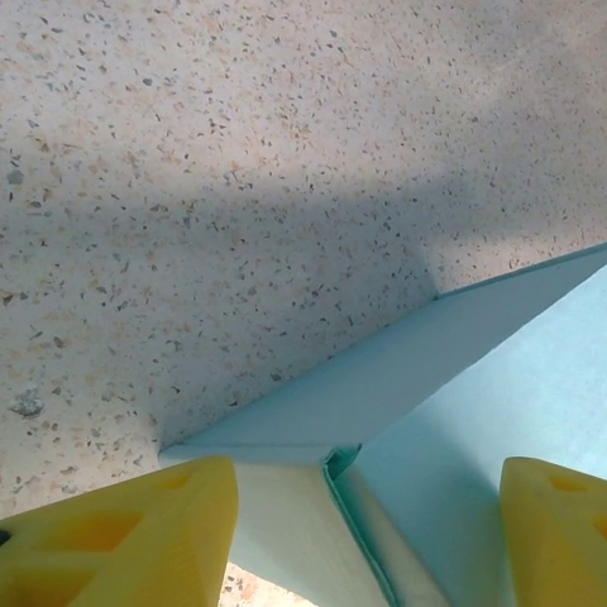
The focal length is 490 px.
How far does the box at (524, 381) sit to either side of the jaws?
Answer: right 1.5 in
How far past the fingertips, in the pointing direction, is the box at (524, 381)?
Answer: approx. 1.1 in
